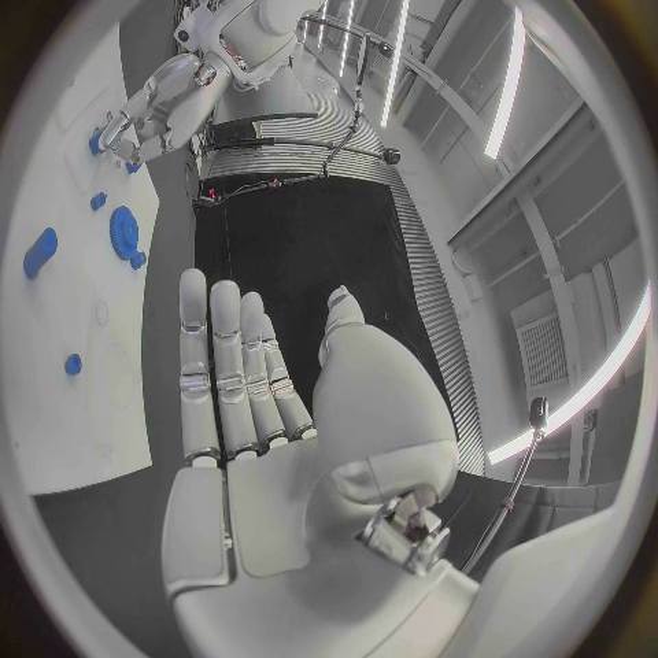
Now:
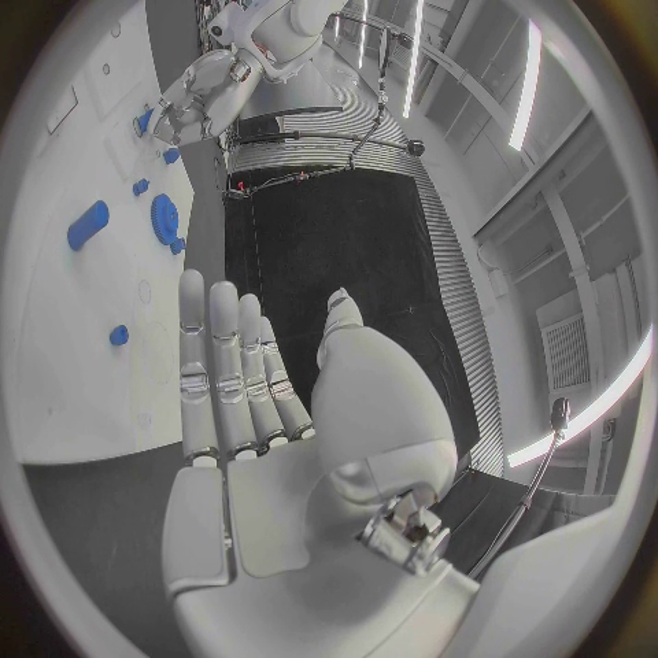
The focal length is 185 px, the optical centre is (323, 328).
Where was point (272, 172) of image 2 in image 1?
[245, 178]
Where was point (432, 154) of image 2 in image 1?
[408, 162]
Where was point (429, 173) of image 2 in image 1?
[405, 181]
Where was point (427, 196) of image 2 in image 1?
[402, 204]
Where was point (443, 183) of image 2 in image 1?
[418, 190]
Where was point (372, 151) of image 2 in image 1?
[347, 159]
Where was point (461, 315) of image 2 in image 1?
[436, 320]
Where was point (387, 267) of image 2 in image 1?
[361, 275]
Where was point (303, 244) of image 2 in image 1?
[276, 253]
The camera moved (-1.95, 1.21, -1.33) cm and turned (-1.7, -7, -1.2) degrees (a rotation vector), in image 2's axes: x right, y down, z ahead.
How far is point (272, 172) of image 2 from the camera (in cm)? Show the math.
Match in image 1: (245, 178)
Lens distortion: too large to triangulate
Estimated depth ≈ 86.7 cm
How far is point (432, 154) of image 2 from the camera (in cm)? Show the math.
Match in image 1: (408, 162)
Lens distortion: too large to triangulate
Estimated depth ≈ 162.9 cm
